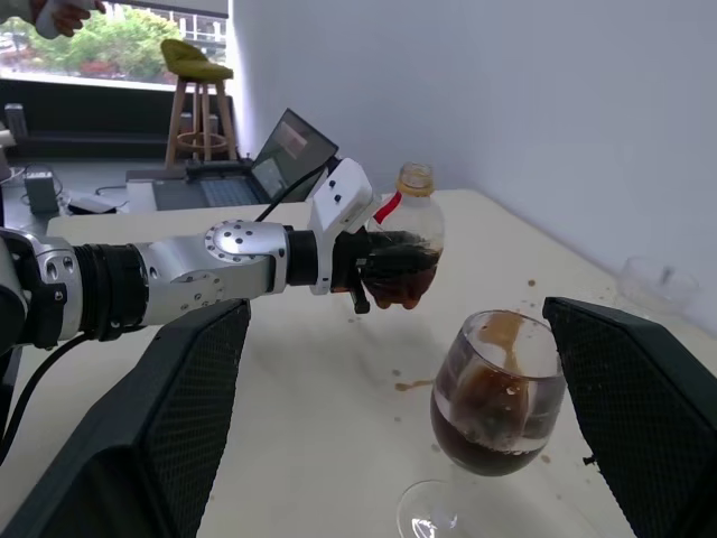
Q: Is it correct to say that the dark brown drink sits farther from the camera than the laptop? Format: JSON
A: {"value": "no"}
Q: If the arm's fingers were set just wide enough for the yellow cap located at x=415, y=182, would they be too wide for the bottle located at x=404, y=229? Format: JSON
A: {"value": "no"}
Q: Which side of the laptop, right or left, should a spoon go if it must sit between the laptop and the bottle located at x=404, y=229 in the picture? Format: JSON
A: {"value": "right"}
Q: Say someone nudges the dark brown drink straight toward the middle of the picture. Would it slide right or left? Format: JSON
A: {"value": "left"}
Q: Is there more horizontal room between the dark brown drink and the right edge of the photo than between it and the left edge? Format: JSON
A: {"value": "no"}
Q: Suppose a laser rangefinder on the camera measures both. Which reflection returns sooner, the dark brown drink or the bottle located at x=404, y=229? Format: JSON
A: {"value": "the dark brown drink"}
